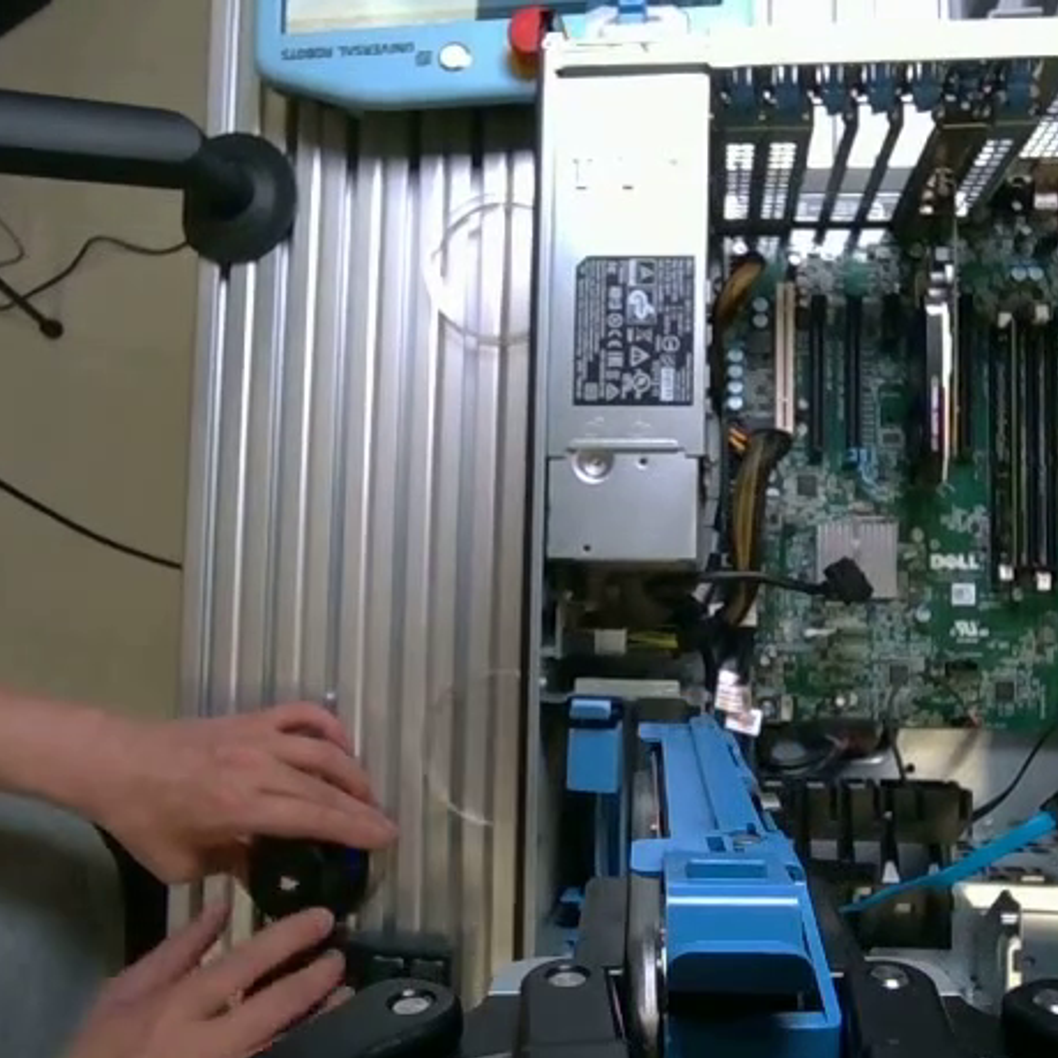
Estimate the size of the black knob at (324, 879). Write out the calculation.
Actual size ≈ 6.6 cm
Edge pixels: (247, 877), (367, 881)
Size in the image = √((367 - 247)² + (881 - 877)²) = 120 px
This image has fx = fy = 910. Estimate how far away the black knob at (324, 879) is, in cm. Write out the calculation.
Depth = focal length × actual size / size in the image = 910 × 6.6 / 120 = 50.0 cm
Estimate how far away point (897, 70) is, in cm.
38.3
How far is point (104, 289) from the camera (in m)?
1.517
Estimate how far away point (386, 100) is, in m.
0.531
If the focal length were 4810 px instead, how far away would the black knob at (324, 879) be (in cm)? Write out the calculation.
Depth = focal length × actual size / size in the image = 4810 × 6.6 / 120 = 264.6 cm
